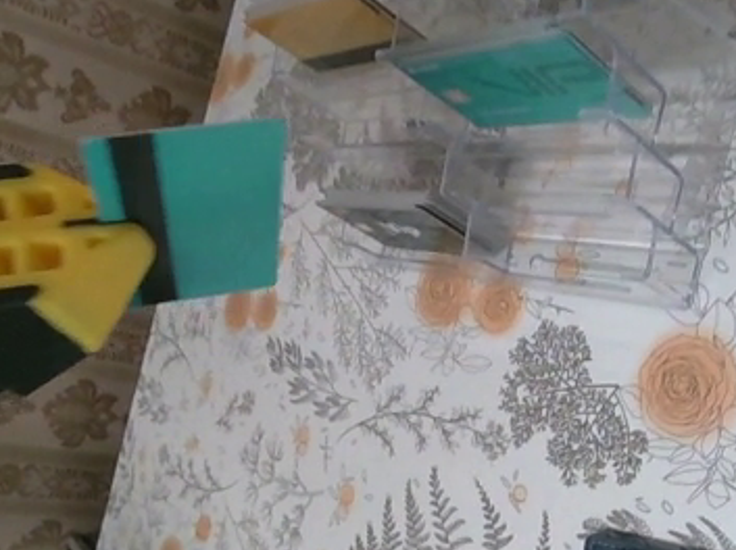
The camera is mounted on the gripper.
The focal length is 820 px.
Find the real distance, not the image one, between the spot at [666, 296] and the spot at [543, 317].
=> approximately 2.4 inches
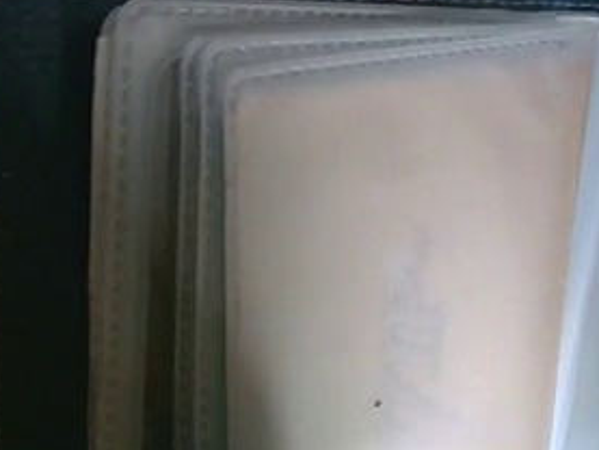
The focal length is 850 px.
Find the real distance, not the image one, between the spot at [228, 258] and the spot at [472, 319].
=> approximately 1.6 inches
